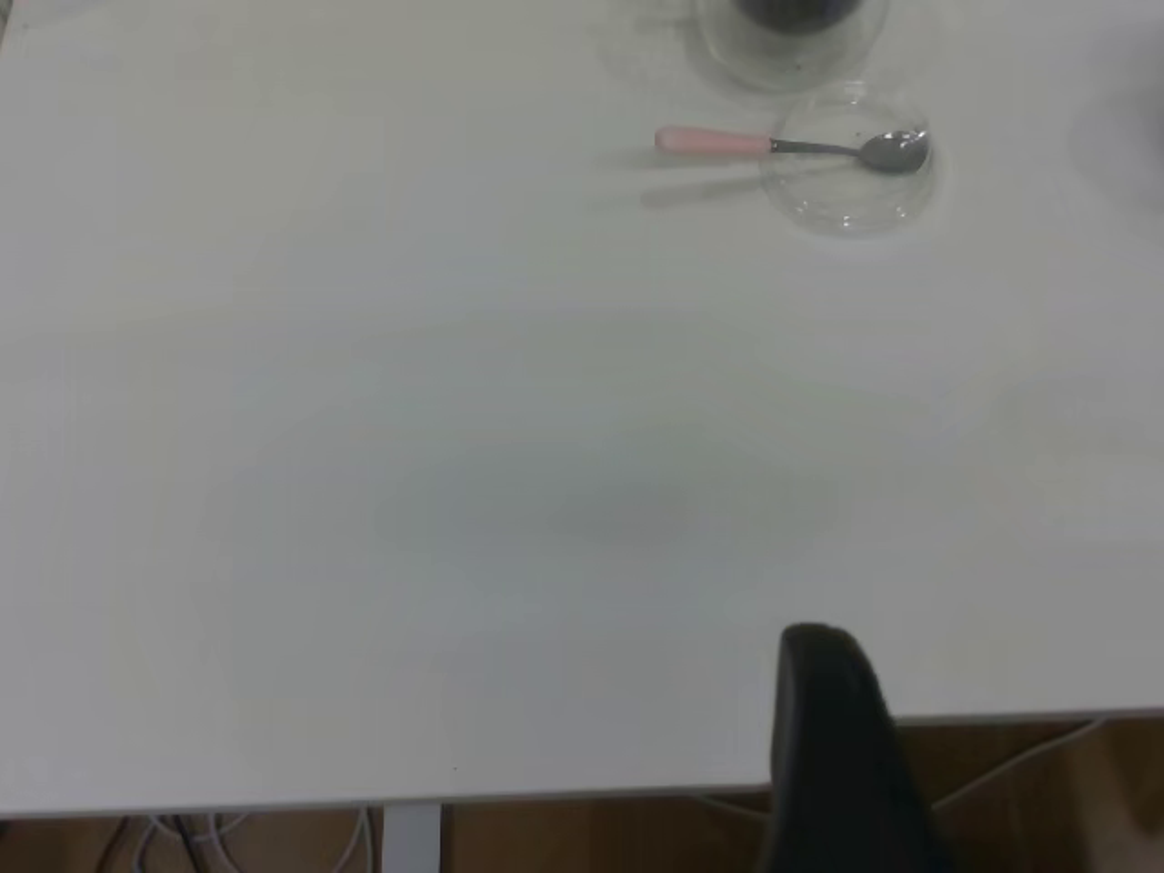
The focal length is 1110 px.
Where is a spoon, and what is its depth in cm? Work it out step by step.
Pixel: (903, 150)
Edge pixels: (657, 148), (926, 153)
Span in the image = √((926 − 657)² + (153 − 148)²) = 269 px
Physical span ≈ 13.6 cm
Distance from the camera = focal length × physical span / span in the image = 1110 × 13.6 / 269 = 56.1 cm
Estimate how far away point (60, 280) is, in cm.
55.2
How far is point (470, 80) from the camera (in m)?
0.601
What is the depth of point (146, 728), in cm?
45.8
